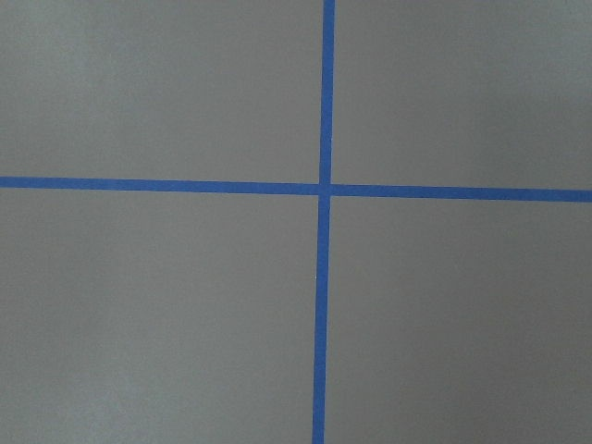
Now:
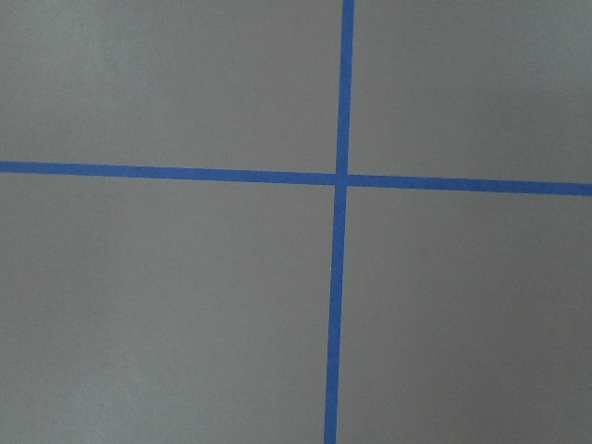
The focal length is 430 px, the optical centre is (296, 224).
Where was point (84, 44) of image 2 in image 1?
[71, 60]
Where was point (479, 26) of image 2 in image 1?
[459, 34]
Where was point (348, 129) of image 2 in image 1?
[331, 140]
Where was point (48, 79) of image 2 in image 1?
[36, 95]
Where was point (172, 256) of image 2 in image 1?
[160, 268]
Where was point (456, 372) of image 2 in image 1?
[442, 378]
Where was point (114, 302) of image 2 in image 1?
[103, 314]
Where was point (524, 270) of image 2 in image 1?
[508, 276]
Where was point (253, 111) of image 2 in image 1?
[238, 123]
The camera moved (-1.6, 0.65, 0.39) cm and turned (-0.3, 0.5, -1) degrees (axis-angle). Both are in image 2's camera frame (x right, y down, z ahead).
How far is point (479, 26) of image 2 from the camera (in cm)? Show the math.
Same point in image 1: (459, 34)
Lens distortion: small
Corrected for the turn = (459, 34) rotated by (0.3, -0.5, 1) degrees = (458, 35)
Shift in x = 458 - 479 = -21 px
Pixels from centre = 458 - 296 = 162 px
Depth = (focal length · move right - pixels from centre · move ahead) / shift = (430 · (-1.6) - 162 · 0.39) / (-21) = (-688 - 63.18) / (-21) = -751.18 / (-21) = 35.8 cm
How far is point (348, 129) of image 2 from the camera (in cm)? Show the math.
Same point in image 1: (331, 140)
Lens distortion: small
Corrected for the turn = (331, 140) rotated by (0.3, -0.5, 1) degrees = (329, 138)
Shift in x = 329 - 348 = -19 px
Pixels from centre = 329 - 296 = 33 px
Depth = (focal length · move right - pixels from centre · move ahead) / shift = (430 · (-1.6) - 33 · 0.39) / (-19) = (-688 - 12.87) / (-19) = -700.87 / (-19) = 36.9 cm
